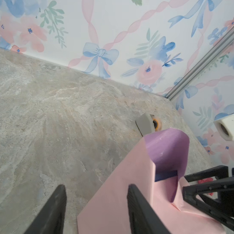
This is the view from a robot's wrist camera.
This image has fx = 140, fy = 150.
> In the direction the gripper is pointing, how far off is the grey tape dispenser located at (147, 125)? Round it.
Roughly 31 cm ahead of the tips.
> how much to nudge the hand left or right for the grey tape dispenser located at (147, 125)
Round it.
Looks like 15 cm right.
